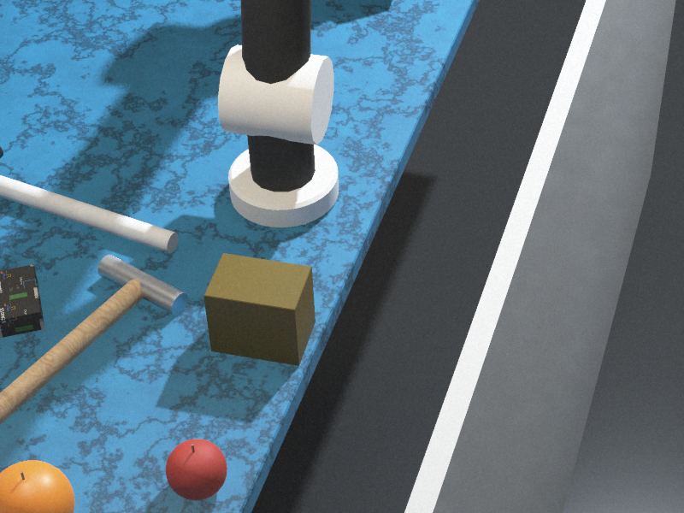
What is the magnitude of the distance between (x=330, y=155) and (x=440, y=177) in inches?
49.16

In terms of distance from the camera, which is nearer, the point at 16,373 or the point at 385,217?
the point at 16,373

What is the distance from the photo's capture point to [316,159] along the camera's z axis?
1772mm

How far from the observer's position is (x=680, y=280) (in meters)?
2.773

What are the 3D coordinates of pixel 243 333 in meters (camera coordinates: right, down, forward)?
(-0.104, 0.081, 1.564)

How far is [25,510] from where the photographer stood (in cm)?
136.8

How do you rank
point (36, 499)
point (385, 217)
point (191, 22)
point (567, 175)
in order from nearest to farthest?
point (36, 499)
point (567, 175)
point (191, 22)
point (385, 217)

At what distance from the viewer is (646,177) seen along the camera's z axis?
2.884m

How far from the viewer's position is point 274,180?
172.0 centimetres

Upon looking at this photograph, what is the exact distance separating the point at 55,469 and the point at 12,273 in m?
0.325

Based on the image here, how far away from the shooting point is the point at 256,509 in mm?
2421

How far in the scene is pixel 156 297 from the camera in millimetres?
1631

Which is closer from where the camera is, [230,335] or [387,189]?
[230,335]

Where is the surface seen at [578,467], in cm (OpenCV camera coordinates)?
(39.1, 34.9, 246.2)

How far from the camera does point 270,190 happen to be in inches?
68.21

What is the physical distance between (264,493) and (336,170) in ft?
2.790

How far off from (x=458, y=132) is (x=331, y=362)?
0.696m
